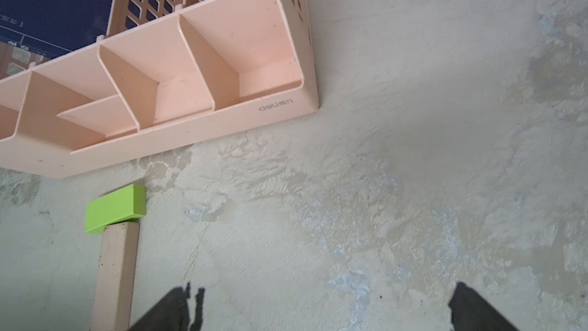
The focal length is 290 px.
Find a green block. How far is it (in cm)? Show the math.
Position in the image: (120, 206)
Edge pixels: (85, 220), (145, 197)
Size in pixels = √((145 - 85)² + (220 - 197)²) = 64 px
Actual size ≈ 6.7 cm
Depth = focal length · actual size / size in pixels = 290 · 6.7 / 64 = 30.4 cm
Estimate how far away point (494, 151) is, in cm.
22.2
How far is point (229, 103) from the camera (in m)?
0.28
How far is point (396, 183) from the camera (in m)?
0.24
